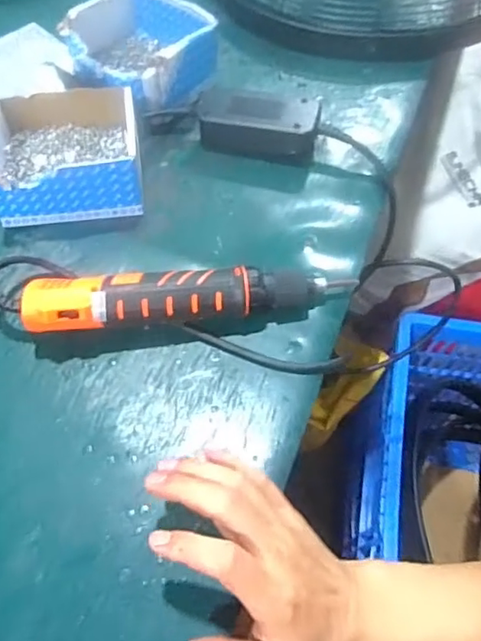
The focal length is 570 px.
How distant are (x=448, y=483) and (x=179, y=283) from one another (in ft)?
3.076

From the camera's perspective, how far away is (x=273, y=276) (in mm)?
458

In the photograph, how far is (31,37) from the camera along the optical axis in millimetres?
686

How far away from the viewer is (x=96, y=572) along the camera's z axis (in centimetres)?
38.3

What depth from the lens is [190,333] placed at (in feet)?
1.528

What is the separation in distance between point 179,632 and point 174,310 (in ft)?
0.717

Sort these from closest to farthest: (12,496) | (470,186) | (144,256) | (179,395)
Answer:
(12,496) < (179,395) < (144,256) < (470,186)

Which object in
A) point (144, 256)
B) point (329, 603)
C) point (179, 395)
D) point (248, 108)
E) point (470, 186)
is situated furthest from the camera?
point (470, 186)

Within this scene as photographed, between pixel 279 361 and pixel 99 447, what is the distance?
0.155 metres

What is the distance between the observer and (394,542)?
74.5 cm

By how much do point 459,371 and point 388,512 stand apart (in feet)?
1.121

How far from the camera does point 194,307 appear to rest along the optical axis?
446 millimetres

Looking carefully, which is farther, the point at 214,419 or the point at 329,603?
the point at 214,419

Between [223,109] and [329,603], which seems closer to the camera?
[329,603]

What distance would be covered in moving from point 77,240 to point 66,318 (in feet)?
0.375

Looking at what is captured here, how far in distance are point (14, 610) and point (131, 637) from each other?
80mm

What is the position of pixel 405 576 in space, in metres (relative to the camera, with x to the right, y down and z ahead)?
(0.108, 0.169, 0.399)

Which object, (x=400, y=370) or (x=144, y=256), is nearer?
(x=144, y=256)

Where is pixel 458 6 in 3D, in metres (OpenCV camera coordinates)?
(0.275, -0.401, 0.740)

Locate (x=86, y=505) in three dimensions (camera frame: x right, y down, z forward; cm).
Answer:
(-11.0, 13.1, 40.2)

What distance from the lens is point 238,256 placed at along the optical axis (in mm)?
510

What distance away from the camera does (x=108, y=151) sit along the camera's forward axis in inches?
21.15

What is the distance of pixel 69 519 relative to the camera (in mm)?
397
